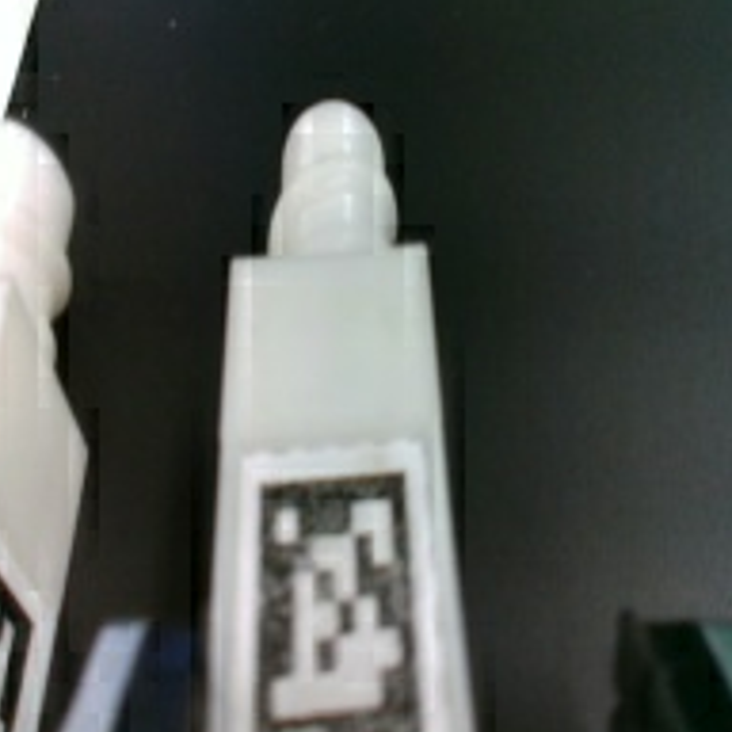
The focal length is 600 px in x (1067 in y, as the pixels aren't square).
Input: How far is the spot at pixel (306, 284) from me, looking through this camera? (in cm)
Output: 9.1 cm
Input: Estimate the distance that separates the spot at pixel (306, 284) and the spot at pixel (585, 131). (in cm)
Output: 8.3 cm
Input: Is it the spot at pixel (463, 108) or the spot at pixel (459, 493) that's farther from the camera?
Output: the spot at pixel (463, 108)
